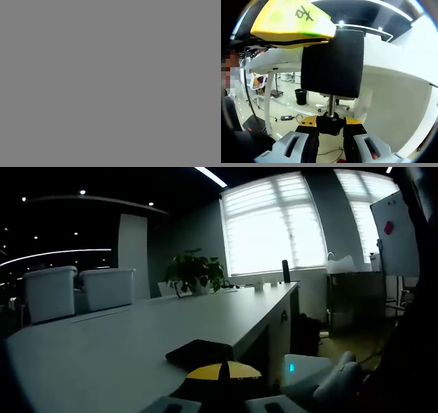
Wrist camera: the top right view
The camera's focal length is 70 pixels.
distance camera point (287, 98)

I'd estimate 1.441 metres.

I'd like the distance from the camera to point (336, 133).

Close to 0.081 metres.

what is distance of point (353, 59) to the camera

Somewhere near 0.049 metres.

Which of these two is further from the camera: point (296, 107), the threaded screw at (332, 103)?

I think point (296, 107).

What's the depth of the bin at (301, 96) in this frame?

I'd say 1.299 metres.

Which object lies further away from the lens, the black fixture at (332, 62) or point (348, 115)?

Point (348, 115) is the more distant one.

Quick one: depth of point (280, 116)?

0.783 metres or so.

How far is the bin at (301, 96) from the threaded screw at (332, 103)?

Around 1.387 metres.

